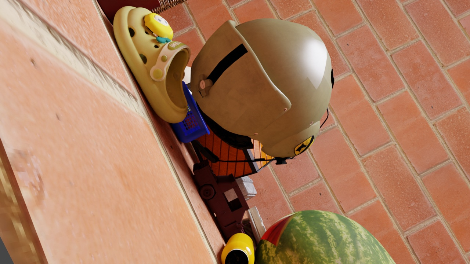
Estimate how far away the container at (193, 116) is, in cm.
66.0
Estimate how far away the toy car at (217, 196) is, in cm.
58.5
